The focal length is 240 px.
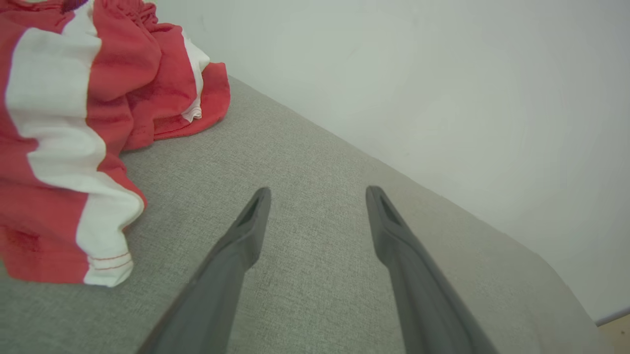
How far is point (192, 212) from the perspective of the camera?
0.634 ft

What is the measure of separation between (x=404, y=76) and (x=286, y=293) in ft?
1.78

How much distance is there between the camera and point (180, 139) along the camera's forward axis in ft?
0.79

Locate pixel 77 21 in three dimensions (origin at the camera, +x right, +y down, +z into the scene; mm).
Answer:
(-173, -121, 161)

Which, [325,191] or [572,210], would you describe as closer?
[325,191]

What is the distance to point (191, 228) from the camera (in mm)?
185

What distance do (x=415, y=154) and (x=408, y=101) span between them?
14.6cm

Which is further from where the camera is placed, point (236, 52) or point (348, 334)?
point (236, 52)

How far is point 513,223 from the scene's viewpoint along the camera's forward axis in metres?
0.73

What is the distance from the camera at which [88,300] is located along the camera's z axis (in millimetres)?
132

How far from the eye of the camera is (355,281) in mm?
222

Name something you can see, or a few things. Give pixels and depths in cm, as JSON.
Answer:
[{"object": "garment", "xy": [74, 128], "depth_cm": 15.0}]

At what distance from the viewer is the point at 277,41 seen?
53.1cm

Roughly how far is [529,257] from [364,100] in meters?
0.53

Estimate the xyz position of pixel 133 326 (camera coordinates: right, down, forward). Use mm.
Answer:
(-105, 80, 133)

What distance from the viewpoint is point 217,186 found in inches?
8.76

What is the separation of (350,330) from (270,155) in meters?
0.20

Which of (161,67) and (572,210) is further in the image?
(572,210)
